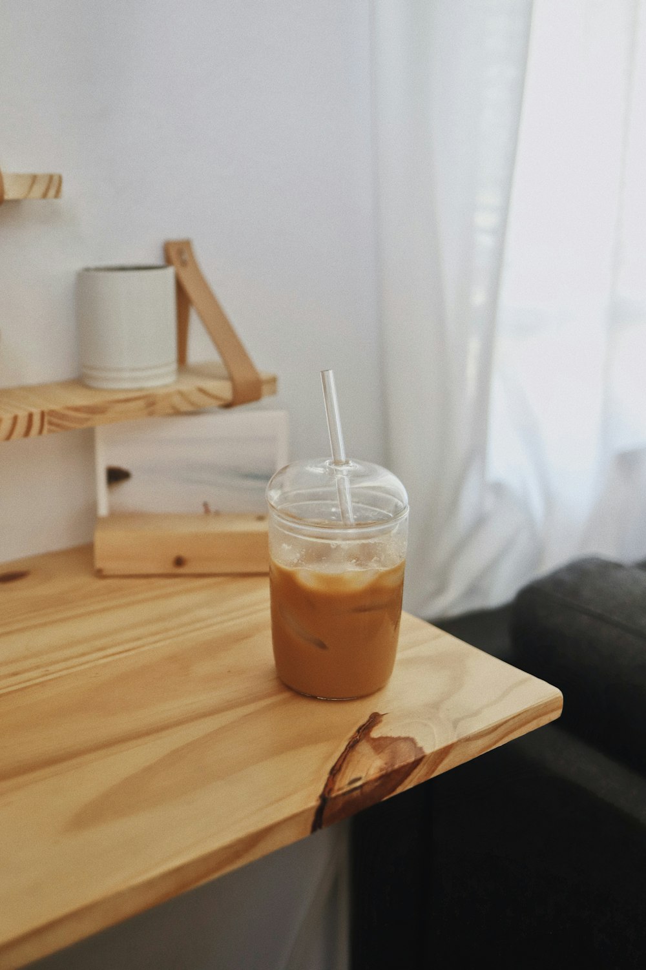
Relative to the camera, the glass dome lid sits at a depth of 0.830 m.
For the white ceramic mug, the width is 0.088 m.
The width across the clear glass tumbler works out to 0.081 m.
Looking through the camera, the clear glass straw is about 0.840 m away.
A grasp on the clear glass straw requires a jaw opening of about 0.008 m.
